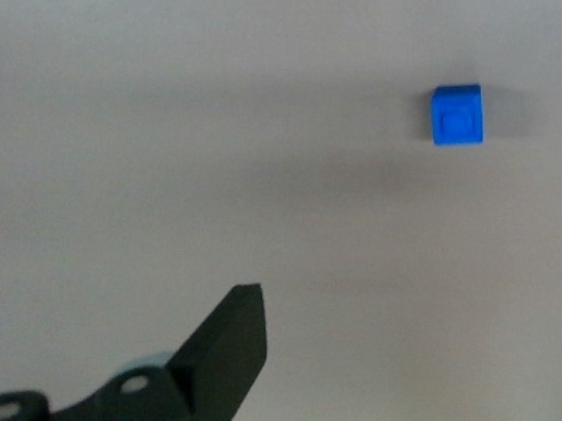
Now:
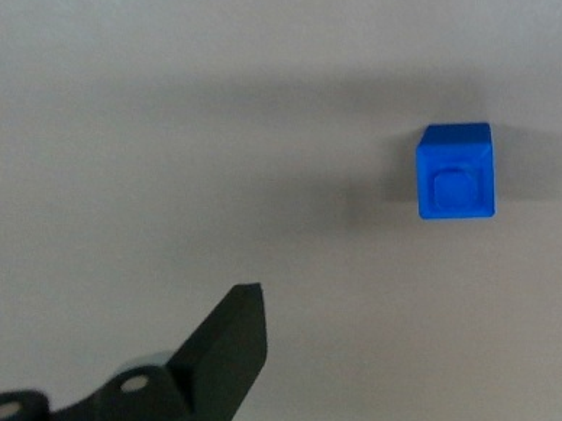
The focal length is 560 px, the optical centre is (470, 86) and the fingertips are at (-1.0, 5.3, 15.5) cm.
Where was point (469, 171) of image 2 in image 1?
[466, 112]
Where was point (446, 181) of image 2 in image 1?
[451, 119]
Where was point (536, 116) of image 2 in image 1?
[513, 79]
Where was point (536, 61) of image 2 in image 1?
[512, 41]
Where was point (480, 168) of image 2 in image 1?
[473, 110]
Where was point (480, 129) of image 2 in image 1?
[473, 88]
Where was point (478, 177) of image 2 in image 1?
[472, 116]
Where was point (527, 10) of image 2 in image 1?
[505, 6]
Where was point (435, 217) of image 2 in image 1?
[444, 144]
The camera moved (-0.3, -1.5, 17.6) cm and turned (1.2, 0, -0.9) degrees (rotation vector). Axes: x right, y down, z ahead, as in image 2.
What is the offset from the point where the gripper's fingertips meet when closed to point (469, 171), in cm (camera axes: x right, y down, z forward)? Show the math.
In image 1: (466, 112)
Lens distortion: small
Without the rotation = (466, 112) rotated by (-1.2, 0, 0.9) degrees = (465, 124)
Parallax in y = 124 - 171 = -47 px
Pixels from centre = 124 - 86 = 38 px
Depth = (focal length * move down - pixels from centre * move ahead) / parallax = (560 * (-1.5) - 38 * 17.6) / (-47) = (-840 - 668.8) / (-47) = -1508.8 / (-47) = 32.1 cm
Right of the camera = (x - centre x) * depth / focal length = (469 - 470) * 32.1 / 560 = -0.1 cm
Down from the camera = (y - centre y) * depth / focal length = (171 - 86) * 32.1 / 560 = 4.9 cm
Offset = (right, down, depth) - fingertips = (-0.1, 4.9, 32.1) - (-1.0, 5.3, 15.5) = (0.9, -0.4, 16.6) cm
Between the fingers? no
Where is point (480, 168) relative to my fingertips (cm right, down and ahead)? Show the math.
In image 1: (473, 110)
Lens distortion: small
Without the rotation = (473, 110) rotated by (-1.2, 0, 0.9) degrees = (473, 122)
Parallax in y = 122 - 168 = -46 px
Pixels from centre = 122 - 86 = 36 px
Depth = (focal length * move down - pixels from centre * move ahead) / parallax = (560 * (-1.5) - 36 * 17.6) / (-46) = (-840 - 633.6) / (-46) = -1473.6 / (-46) = 32.0 cm
Right of the camera = (x - centre x) * depth / focal length = (480 - 470) * 32.0 / 560 = 0.6 cm
Down from the camera = (y - centre y) * depth / focal length = (168 - 86) * 32.0 / 560 = 4.7 cm
Offset = (right, down, depth) - fingertips = (0.6, 4.7, 32.0) - (-1.0, 5.3, 15.5) = (1.6, -0.6, 16.5) cm
Between the fingers? no
